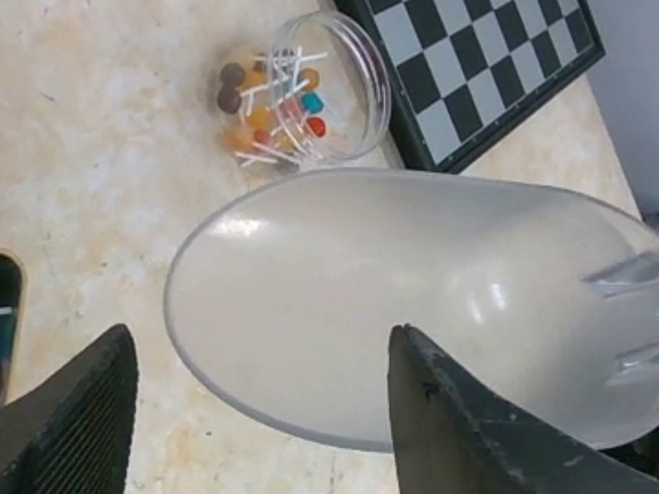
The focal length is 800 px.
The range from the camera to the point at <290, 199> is 17.9 centimetres.
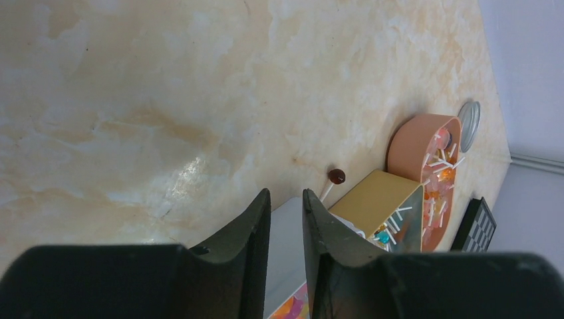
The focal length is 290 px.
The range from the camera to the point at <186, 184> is 16.8 centimetres.
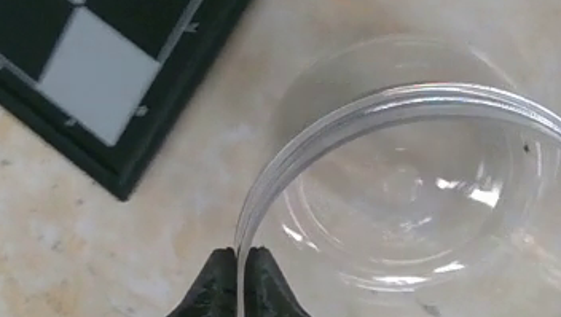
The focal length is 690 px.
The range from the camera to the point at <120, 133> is 24.7 centimetres.
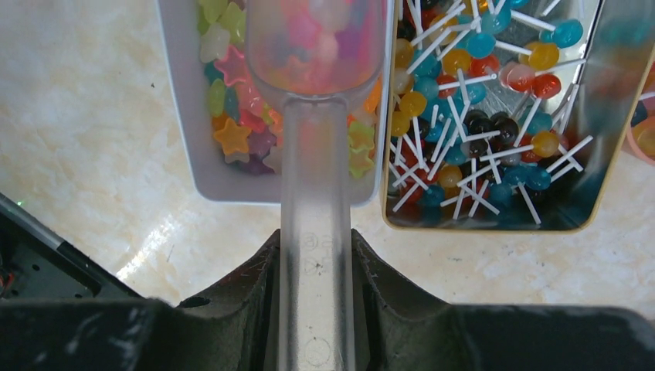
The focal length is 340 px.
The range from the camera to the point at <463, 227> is 19.2 centimetres.
